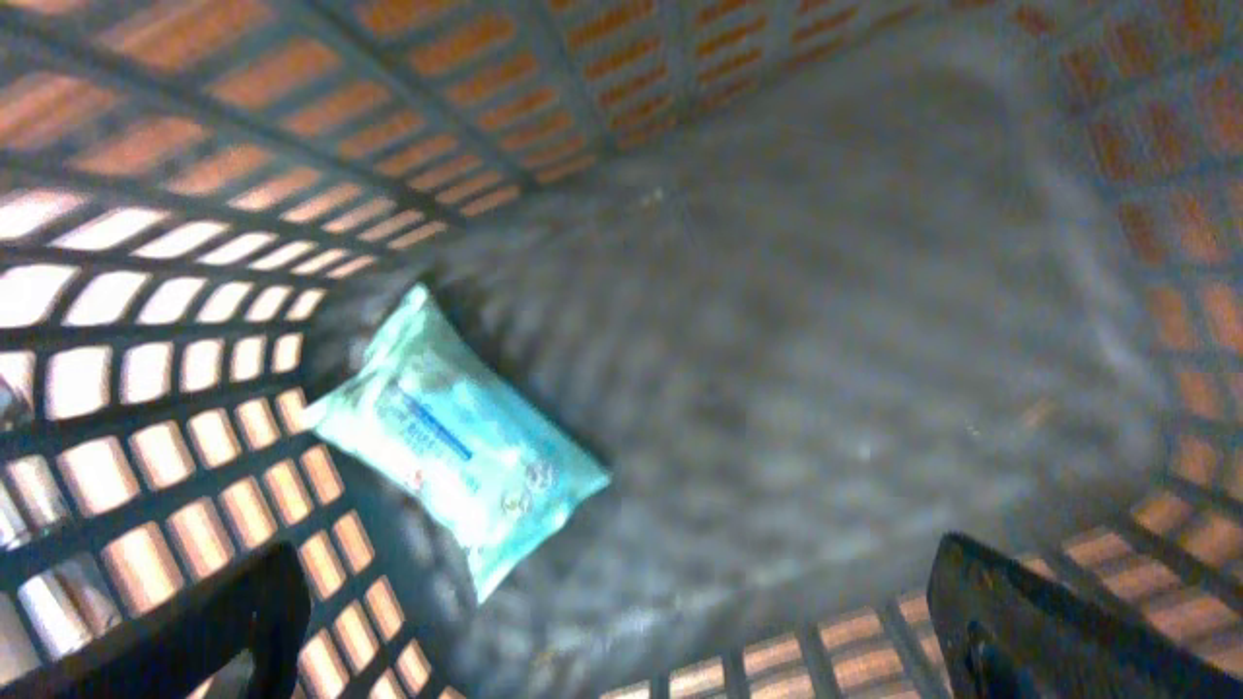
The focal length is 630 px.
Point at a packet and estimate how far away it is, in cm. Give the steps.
Pixel: (424, 416)
Endpoints: (365, 352), (546, 539)
Span in the image = √((546 - 365)² + (539 - 352)²) = 260 px
Actual span ≈ 12.2 cm
Distance from the camera = focal length × actual span / span in the image = 630 × 12.2 / 260 = 29.6 cm
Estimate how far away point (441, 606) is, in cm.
31.9
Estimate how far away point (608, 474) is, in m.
0.31
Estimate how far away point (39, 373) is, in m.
0.19
